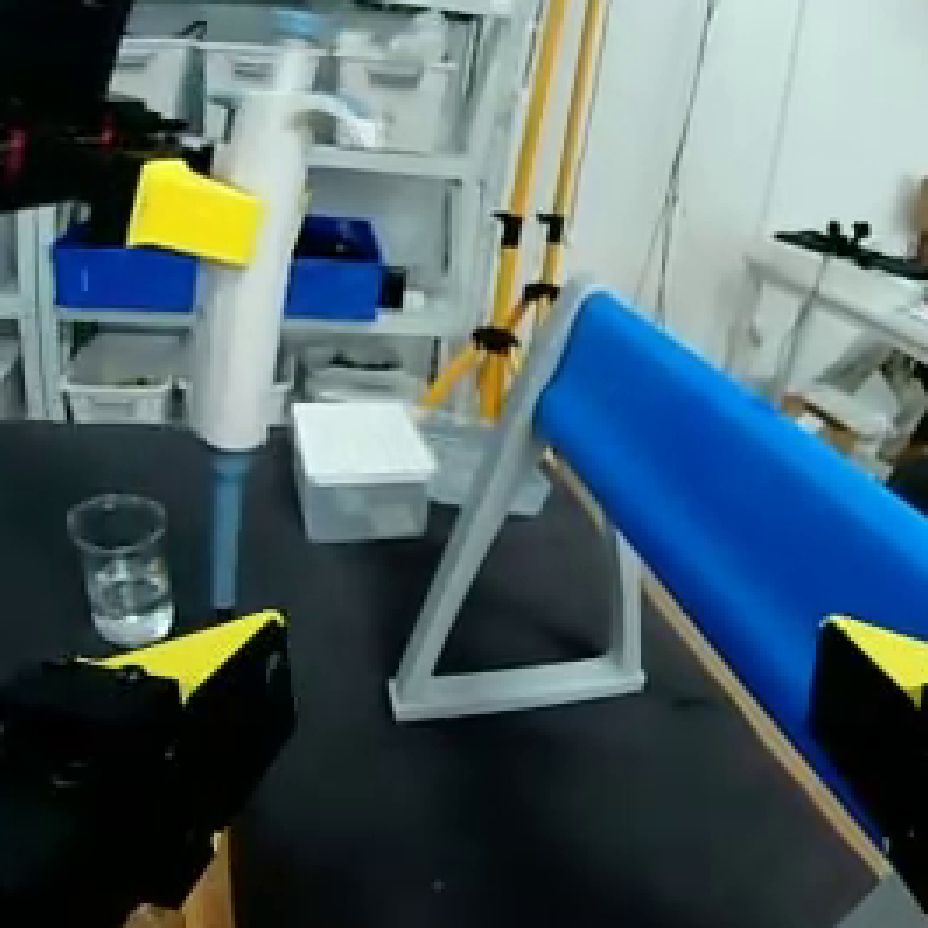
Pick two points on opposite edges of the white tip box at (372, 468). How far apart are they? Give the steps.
True span ≈ 11.2 cm
Opposite edges: (294, 474), (434, 464)
Span in pixels = √((434 − 294)² + (474 − 464)²) = 140 px
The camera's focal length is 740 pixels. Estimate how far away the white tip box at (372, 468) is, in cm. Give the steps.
Depth = focal length × true span ÷ span in pixels = 740 × 11.2 ÷ 140 = 59.2 cm
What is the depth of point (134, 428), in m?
0.666
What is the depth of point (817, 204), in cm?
289.0
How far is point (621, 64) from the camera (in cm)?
238.0
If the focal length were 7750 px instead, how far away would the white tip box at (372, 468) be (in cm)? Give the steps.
Depth = focal length × true span ÷ span in pixels = 7750 × 11.2 ÷ 140 = 620.0 cm
